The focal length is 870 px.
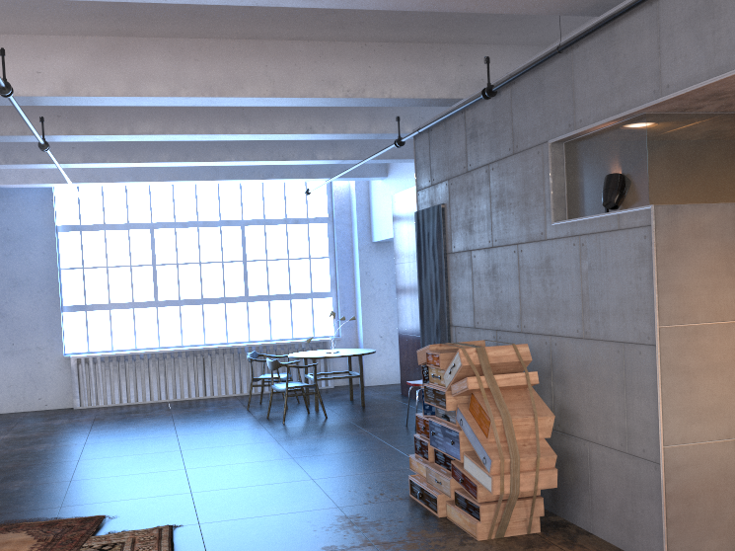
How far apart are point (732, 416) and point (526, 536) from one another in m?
1.61

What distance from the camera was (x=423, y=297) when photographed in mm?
9087

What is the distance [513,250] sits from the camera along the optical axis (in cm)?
693

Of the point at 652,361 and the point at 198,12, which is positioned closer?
the point at 652,361

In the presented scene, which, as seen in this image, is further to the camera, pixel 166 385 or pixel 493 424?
pixel 166 385

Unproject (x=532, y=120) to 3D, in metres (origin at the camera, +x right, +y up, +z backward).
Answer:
(1.22, 1.14, -6.52)

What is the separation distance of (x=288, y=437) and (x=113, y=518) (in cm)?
355

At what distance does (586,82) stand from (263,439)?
20.2 feet

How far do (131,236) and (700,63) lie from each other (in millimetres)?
11664

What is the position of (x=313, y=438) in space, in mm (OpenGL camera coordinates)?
(-635, -1914, -10161)

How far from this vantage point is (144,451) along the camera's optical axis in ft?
32.5

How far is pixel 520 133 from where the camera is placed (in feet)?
22.1

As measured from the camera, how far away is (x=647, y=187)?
527cm

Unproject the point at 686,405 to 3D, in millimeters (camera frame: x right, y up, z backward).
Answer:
(1868, -760, -5071)

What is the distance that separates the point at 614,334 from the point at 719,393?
720 millimetres

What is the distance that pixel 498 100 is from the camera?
710 centimetres

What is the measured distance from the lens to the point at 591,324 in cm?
577

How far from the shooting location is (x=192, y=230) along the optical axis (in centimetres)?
1500

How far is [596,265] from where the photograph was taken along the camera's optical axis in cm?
567

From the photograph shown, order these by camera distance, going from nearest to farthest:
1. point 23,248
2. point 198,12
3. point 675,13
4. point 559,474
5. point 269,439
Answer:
point 675,13, point 559,474, point 198,12, point 269,439, point 23,248

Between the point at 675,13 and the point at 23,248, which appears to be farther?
the point at 23,248

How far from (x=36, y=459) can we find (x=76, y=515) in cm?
298

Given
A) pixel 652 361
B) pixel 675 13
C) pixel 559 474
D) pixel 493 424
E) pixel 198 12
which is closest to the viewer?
pixel 675 13
